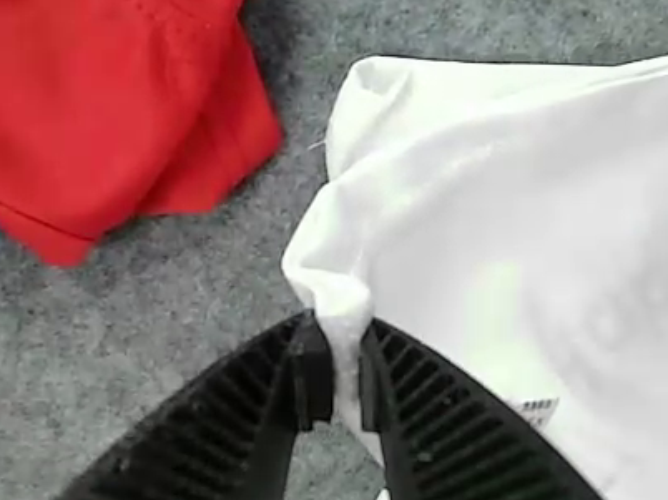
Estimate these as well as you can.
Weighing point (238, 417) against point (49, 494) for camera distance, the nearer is point (238, 417).
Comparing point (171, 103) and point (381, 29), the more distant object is point (381, 29).
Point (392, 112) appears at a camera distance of 7.1 in.
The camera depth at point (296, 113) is 7.8 in.
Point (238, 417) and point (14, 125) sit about 3.8 in from each other.
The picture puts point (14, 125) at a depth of 6.5 in.
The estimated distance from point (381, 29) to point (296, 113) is 1.2 in.
